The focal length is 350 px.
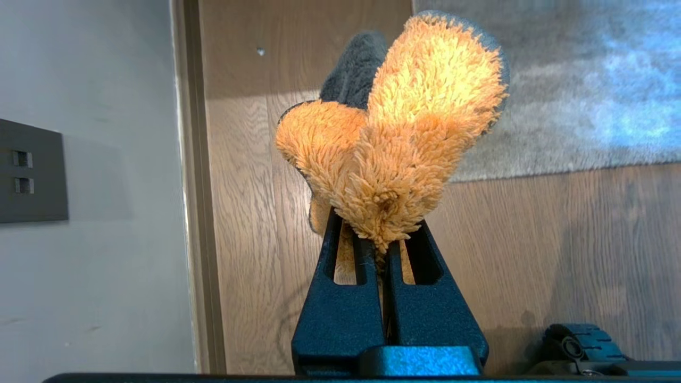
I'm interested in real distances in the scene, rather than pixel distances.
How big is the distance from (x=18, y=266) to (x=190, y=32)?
480mm

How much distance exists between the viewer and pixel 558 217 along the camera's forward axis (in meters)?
0.61

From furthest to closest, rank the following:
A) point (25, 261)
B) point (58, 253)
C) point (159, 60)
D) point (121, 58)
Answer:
point (159, 60), point (121, 58), point (58, 253), point (25, 261)

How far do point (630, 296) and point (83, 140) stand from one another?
841 millimetres

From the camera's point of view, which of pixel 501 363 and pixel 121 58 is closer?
pixel 121 58

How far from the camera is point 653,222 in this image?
23.47 inches

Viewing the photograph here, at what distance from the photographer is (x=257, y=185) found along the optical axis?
63.1cm

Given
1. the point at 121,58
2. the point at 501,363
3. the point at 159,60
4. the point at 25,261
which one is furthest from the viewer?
the point at 501,363

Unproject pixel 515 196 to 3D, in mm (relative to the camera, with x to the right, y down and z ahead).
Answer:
(312, -6, 610)

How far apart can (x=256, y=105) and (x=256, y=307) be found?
36.9 cm

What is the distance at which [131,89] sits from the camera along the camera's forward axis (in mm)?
450

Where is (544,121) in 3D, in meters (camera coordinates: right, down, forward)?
(0.359, -0.139, 0.603)

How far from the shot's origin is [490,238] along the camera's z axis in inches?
24.10

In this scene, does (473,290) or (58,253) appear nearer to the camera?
(58,253)

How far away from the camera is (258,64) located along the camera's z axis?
637 mm

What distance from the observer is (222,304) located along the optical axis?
62.6 cm

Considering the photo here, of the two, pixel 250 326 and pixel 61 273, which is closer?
pixel 61 273

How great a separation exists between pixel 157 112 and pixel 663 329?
2.951ft

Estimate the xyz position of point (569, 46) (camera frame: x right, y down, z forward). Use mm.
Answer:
(406, -271, 603)

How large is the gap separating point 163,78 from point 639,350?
908mm

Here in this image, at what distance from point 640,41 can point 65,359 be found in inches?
36.61

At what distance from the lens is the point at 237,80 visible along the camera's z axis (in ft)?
2.09

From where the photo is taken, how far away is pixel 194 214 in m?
0.57
